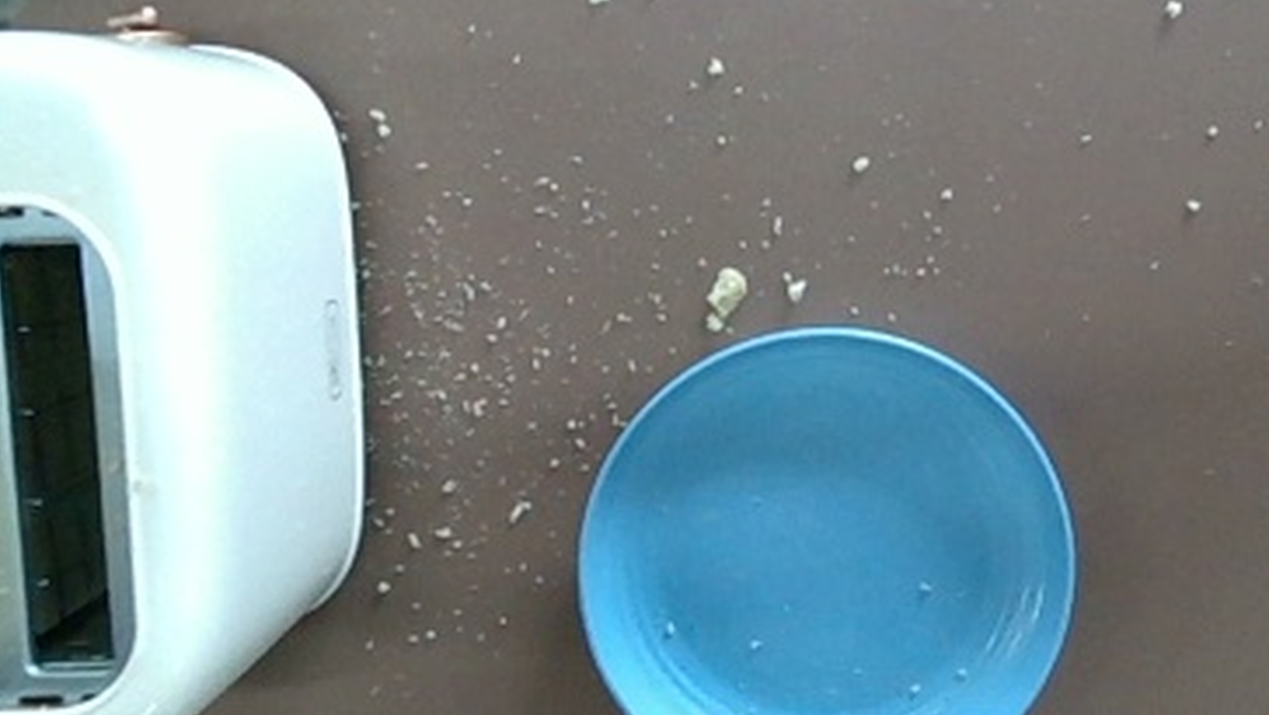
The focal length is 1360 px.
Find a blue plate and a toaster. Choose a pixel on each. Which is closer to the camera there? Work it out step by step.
Blue plate: at (831, 535), depth ≈ 55.4 cm
Toaster: at (123, 214), depth ≈ 38.5 cm
Depths: 38.5 < 55.4
Closer: toaster
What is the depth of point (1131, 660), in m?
0.566
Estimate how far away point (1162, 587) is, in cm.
56.4
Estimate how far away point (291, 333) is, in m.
0.465
